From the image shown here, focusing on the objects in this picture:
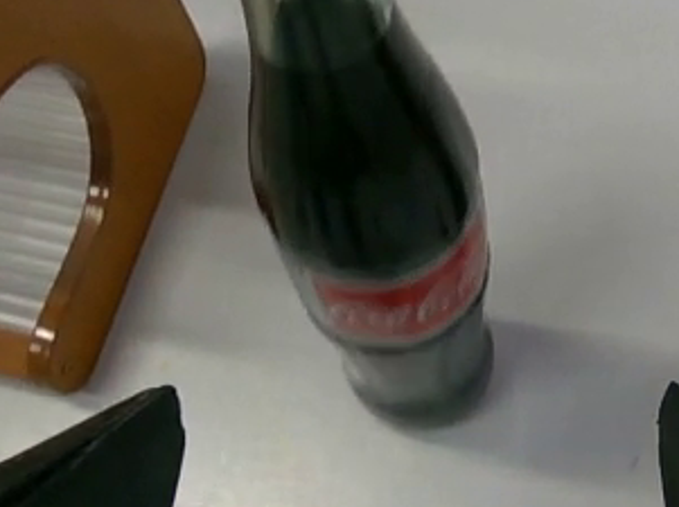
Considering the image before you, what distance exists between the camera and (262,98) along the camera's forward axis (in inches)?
7.56

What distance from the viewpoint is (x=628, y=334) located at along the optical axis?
38.4cm

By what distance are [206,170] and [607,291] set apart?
20.7cm

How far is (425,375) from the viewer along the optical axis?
30.6 centimetres

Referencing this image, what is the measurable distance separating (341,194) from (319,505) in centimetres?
21.1

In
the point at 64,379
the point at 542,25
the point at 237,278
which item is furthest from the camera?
the point at 542,25

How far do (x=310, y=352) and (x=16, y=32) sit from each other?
17.6 centimetres

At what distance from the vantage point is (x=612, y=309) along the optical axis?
0.39 metres

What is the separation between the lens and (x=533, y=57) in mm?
453

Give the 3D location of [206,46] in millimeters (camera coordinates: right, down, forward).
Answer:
(-70, -110, 490)

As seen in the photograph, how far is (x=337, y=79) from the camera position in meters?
0.18

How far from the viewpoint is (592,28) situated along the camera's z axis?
17.90 inches

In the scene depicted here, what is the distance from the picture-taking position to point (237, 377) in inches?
16.10

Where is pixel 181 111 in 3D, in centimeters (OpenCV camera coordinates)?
(-7.8, -7.0, 46.0)

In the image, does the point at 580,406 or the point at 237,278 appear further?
the point at 237,278

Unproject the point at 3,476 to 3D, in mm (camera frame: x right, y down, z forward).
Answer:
(-39, 26, 107)

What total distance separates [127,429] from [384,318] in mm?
130

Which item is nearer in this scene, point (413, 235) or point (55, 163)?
point (413, 235)

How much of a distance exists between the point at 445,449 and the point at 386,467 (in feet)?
0.09

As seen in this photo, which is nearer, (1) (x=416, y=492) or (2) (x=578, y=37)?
(1) (x=416, y=492)

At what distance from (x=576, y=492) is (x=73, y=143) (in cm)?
30.4

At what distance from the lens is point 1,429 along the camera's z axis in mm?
419

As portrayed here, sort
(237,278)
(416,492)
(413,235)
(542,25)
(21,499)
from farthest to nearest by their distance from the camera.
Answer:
(542,25) > (237,278) > (416,492) > (413,235) > (21,499)
